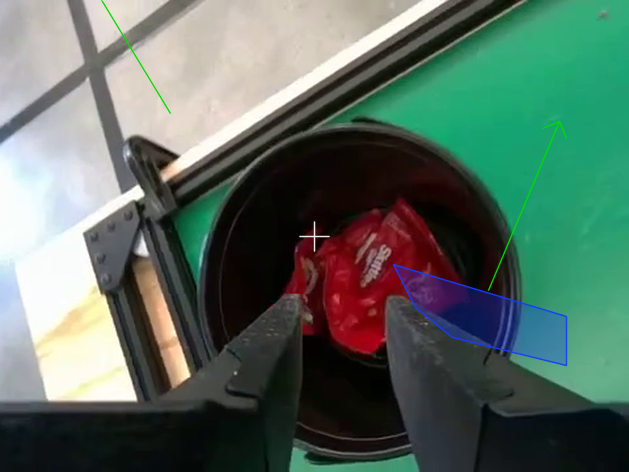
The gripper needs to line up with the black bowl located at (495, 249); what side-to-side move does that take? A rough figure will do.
right: 7 centimetres

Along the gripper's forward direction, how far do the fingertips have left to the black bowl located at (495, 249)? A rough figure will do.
7 centimetres

